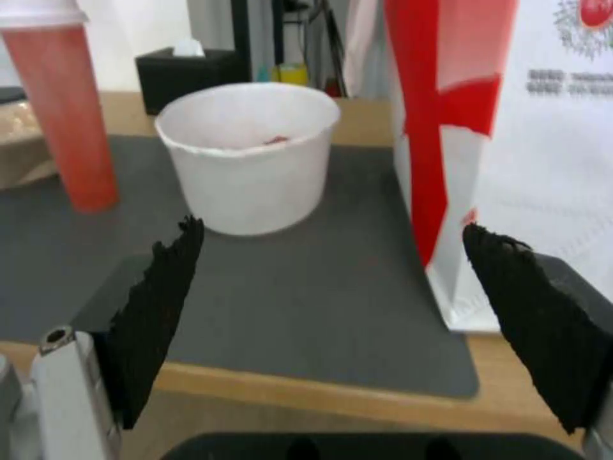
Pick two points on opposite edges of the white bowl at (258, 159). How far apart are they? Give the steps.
Real size ≈ 18.2 cm
Opposite edges: (172, 159), (327, 159)
Apparent size = 327 - 172 = 155 px
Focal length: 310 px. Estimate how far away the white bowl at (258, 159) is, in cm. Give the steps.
Depth = focal length · real size / apparent size = 310 · 18.2 / 155 = 36.4 cm
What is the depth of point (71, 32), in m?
0.345
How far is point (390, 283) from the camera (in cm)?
33.0
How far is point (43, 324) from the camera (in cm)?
29.1
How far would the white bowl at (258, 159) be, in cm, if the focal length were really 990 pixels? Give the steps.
Depth = focal length · real size / apparent size = 990 · 18.2 / 155 = 116.2 cm
